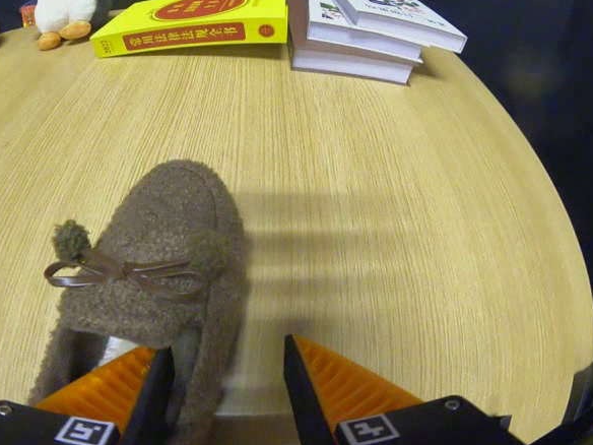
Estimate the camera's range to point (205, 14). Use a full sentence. From the lens, point (205, 14) is about 32.2 cm away.
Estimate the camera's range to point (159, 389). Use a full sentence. From the lens, point (159, 389) is about 10.0 cm away.
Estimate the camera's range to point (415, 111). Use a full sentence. From the lens, point (415, 111) is about 34.6 cm away.
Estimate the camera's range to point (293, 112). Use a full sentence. From the lens, point (293, 112) is about 31.2 cm away.
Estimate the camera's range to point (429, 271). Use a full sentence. From the lens, point (429, 271) is about 23.3 cm away.
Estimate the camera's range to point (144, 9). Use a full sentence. From the lens, point (144, 9) is about 36.4 cm away.
